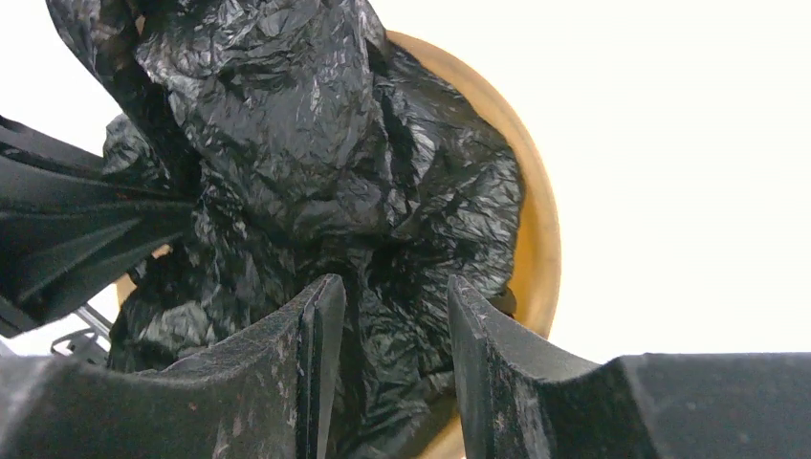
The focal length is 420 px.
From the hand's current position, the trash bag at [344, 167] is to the left.
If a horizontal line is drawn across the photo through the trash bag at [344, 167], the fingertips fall below it.
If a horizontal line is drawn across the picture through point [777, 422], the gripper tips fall above it.
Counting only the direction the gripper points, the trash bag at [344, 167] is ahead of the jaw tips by 1.7 inches.
